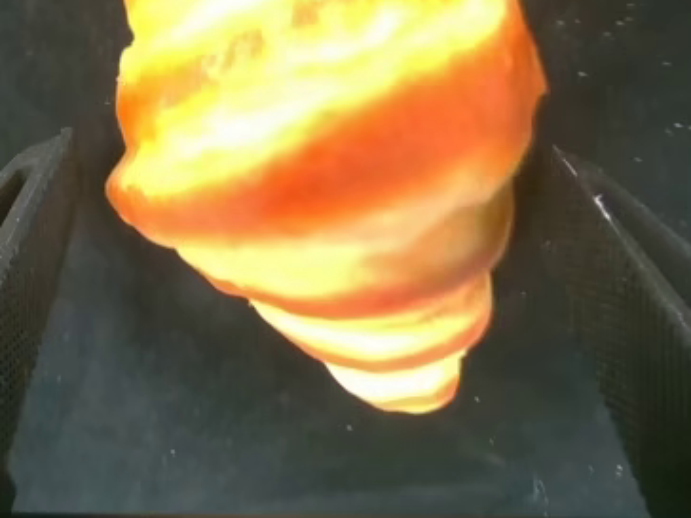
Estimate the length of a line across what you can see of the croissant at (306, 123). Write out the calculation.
True size ≈ 7.2 cm
Opposite edges: (118, 114), (529, 135)
Size in pixels = sqrt((529 - 118)^2 + (135 - 114)^2) = 412 px
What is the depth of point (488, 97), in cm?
9.9
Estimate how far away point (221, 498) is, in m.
0.20
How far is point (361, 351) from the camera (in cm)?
12.6
